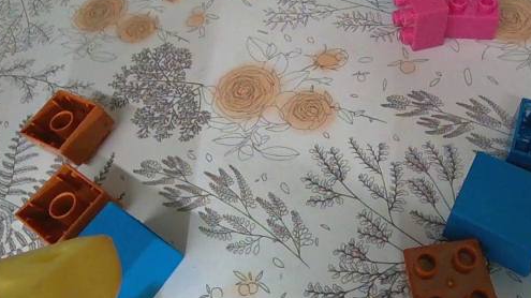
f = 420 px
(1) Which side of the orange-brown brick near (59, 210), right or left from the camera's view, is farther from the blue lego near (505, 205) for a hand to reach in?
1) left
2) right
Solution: 1
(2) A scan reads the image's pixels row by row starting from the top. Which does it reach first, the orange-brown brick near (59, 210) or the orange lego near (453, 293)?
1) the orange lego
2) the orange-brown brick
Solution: 2
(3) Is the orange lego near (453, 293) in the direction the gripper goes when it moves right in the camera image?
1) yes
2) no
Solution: 1
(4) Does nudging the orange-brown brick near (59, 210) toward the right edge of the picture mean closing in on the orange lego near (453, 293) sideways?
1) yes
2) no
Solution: 1
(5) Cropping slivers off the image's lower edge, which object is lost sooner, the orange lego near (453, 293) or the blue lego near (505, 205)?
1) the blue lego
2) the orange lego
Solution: 2
